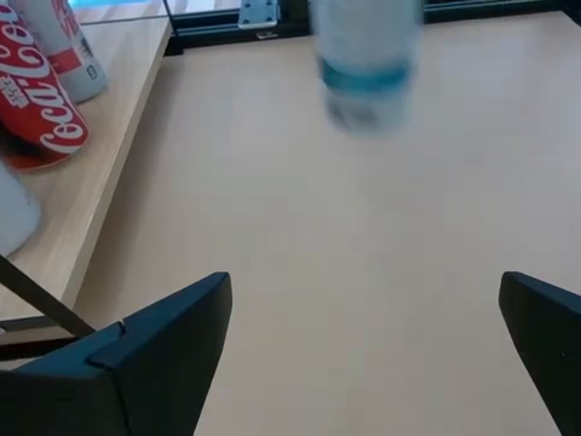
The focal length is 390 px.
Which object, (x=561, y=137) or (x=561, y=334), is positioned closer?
(x=561, y=334)

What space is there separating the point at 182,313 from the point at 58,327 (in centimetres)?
19.5

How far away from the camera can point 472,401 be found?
0.675 feet

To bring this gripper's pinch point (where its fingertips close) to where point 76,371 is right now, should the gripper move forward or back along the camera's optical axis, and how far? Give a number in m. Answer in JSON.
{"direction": "back", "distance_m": 0.048}

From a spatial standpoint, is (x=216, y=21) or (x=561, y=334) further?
(x=216, y=21)

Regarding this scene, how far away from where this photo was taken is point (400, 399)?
0.212 m

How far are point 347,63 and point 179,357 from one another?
17.0 centimetres

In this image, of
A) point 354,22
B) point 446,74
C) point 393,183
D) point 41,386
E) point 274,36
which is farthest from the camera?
point 274,36

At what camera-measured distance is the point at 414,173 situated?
0.333 metres

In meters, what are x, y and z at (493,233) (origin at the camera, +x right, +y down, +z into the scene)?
(0.153, 0.011, 0.280)

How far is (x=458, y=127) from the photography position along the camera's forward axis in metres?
0.368

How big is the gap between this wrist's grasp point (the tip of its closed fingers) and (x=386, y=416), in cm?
13.5

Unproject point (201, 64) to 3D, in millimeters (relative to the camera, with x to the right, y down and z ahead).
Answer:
(-109, -190, 501)

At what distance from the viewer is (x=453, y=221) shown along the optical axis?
11.54 inches

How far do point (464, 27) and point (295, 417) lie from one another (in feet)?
1.718

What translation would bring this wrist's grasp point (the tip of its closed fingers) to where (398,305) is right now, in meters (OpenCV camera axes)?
(0.050, 0.038, 0.144)

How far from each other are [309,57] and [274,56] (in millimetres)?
45

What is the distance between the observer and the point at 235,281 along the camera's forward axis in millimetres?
280

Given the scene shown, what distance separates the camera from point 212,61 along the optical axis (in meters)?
0.504

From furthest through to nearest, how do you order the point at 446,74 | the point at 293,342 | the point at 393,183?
the point at 446,74 → the point at 393,183 → the point at 293,342

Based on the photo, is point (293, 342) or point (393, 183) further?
point (393, 183)

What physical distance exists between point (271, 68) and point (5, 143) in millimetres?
289

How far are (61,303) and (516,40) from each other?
21.61 inches

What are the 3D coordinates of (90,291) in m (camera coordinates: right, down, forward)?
(-0.140, 0.052, 0.290)

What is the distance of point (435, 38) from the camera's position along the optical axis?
49.4 cm

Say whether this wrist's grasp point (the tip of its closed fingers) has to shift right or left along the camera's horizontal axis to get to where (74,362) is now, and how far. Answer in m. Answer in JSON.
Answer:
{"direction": "left", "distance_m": 0.054}

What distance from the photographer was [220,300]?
0.101m
